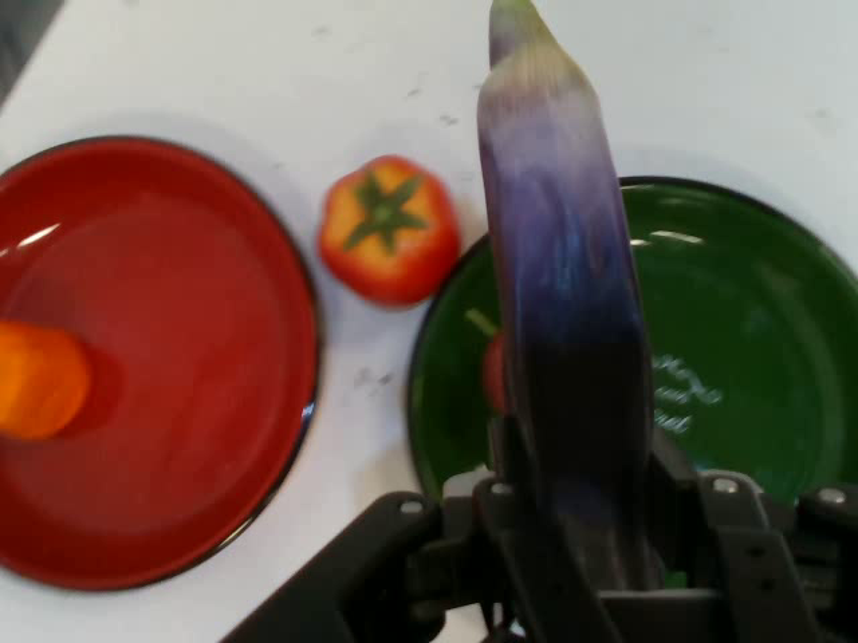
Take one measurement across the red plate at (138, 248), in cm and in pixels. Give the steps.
Actual span ≈ 23.0 cm
Edge pixels: (158, 142), (158, 578)
Apparent span = 578 − 142 = 436 px
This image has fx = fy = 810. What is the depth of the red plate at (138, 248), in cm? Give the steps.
Depth = focal length × actual span / apparent span = 810 × 23.0 / 436 = 42.7 cm
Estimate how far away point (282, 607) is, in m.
0.106
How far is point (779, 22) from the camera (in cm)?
42.4
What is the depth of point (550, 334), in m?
0.147
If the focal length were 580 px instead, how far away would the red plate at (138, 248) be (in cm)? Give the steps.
Depth = focal length × actual span / apparent span = 580 × 23.0 / 436 = 30.6 cm
